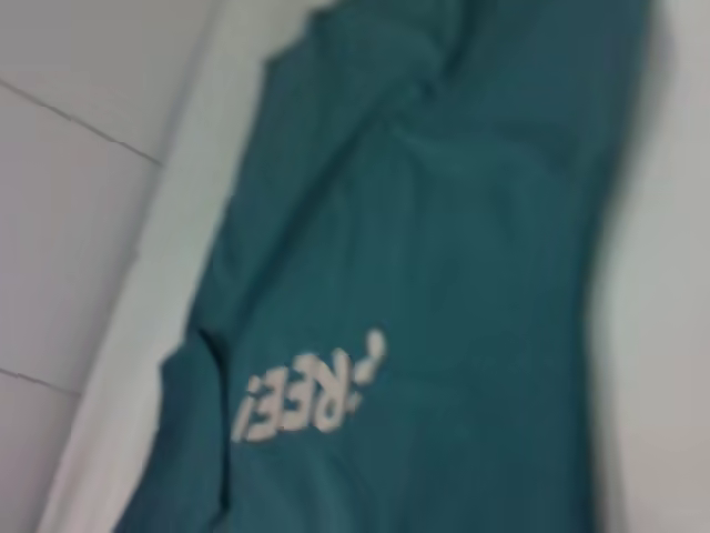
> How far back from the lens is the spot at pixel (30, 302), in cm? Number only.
101.3
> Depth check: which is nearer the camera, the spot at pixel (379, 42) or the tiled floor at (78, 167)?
spot at pixel (379, 42)
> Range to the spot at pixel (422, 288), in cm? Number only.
40.1
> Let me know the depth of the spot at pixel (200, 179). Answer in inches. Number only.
36.8
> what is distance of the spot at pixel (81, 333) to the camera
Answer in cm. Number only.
104.8
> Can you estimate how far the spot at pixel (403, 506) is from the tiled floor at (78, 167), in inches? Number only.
36.6
